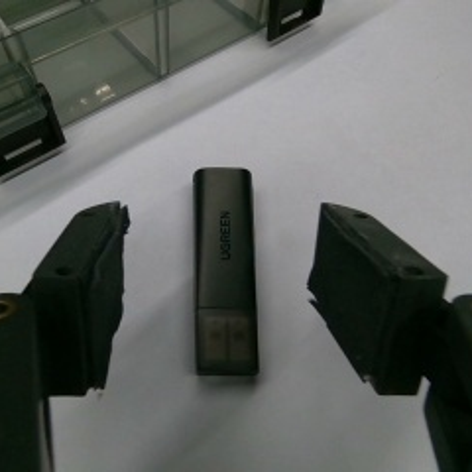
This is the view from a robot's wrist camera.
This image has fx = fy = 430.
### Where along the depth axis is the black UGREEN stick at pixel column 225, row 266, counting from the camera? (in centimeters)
12 cm

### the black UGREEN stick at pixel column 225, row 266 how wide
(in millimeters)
16 mm

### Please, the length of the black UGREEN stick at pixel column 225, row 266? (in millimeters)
61 mm

